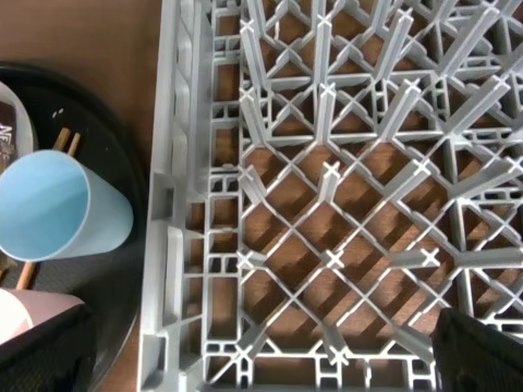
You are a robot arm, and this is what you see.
Point to a blue cup, then give the depth in inches. Answer: column 50, row 207, 11.4 inches
At which pixel can you see a rack, and how far away, in inches? Answer: column 376, row 163, 12.1 inches
